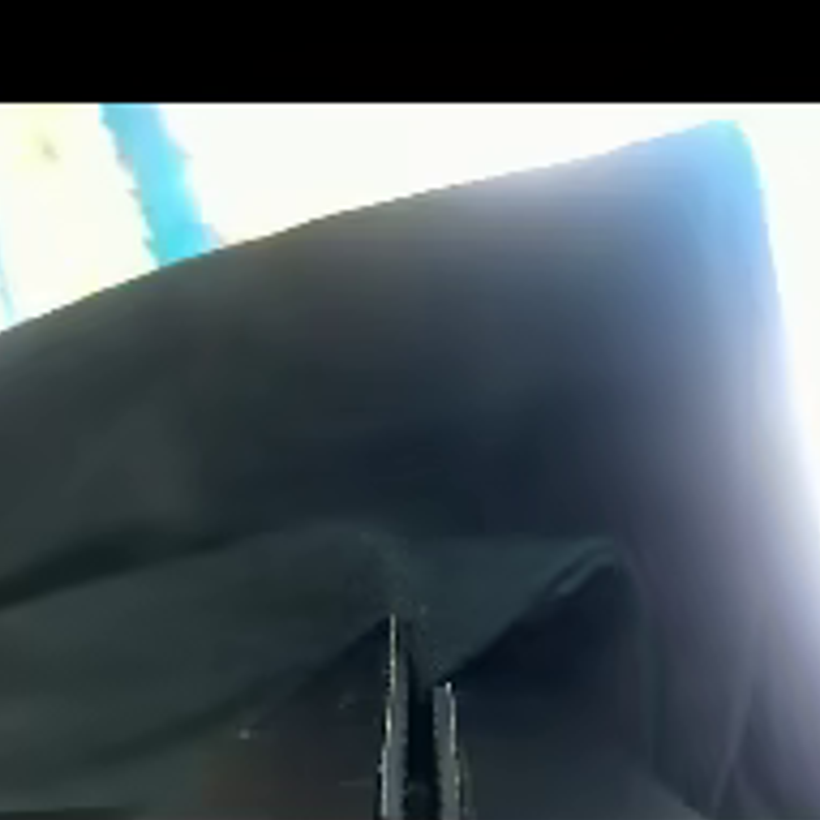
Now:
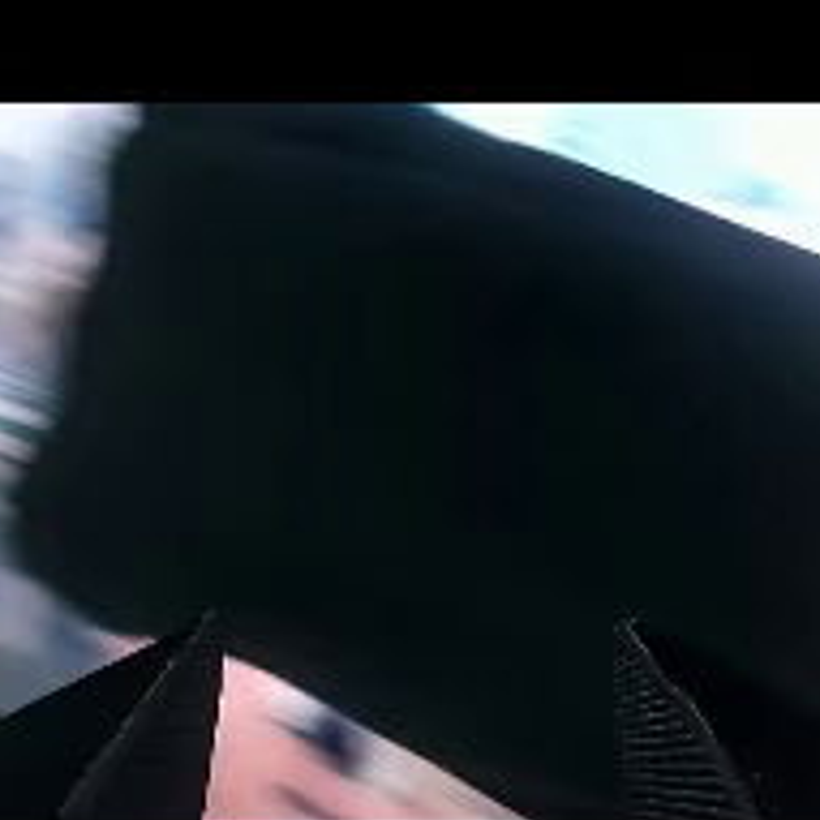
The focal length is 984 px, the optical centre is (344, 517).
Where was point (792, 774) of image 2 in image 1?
on the gripper
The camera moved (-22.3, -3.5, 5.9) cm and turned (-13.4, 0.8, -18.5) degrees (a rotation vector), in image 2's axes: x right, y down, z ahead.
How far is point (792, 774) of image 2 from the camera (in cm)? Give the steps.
In image 1: it moves with the camera, so can't triangulate
Depth by eye ≈ 10.5 cm
